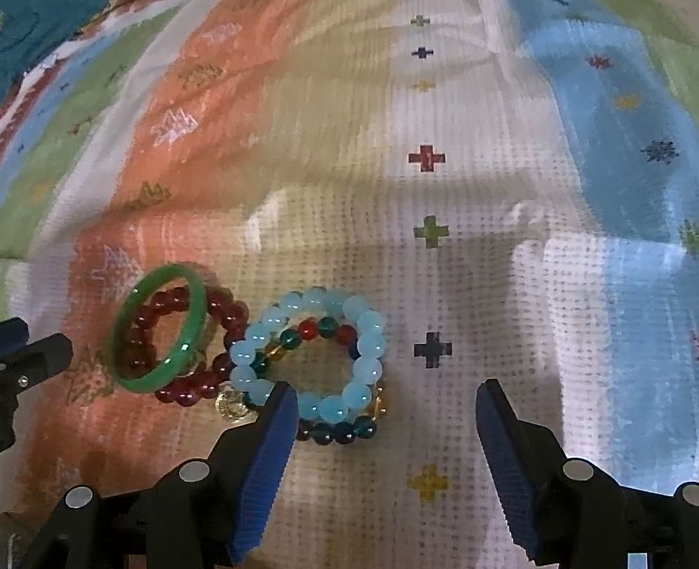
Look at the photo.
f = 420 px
additional distance the surface at [131, 343] beyond the surface at [322, 541]:
6 cm
the surface at [81, 276] depth:
23 cm
the surface at [544, 419] camera distance:
14 cm
farthest of the surface at [423, 554] and the surface at [352, 413]:
the surface at [352, 413]
the surface at [419, 22] camera depth:
29 cm
